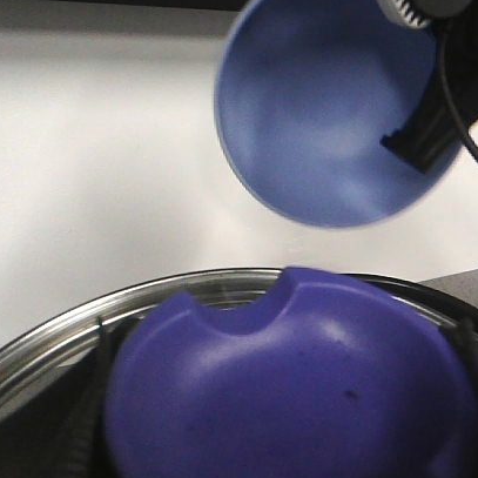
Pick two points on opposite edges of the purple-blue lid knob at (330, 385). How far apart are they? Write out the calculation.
True size ≈ 5.3 cm
Edges: (109, 385), (470, 385)
Size in pixels = 470 - 109 = 361 px
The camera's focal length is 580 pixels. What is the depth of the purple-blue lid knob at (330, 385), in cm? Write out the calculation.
Depth = focal length · true size / size in pixels = 580 · 5.3 / 361 = 8.5 cm
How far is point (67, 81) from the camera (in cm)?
43.0
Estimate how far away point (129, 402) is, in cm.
8.3
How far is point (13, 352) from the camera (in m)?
0.173
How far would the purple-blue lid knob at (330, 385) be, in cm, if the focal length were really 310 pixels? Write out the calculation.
Depth = focal length · true size / size in pixels = 310 · 5.3 / 361 = 4.6 cm
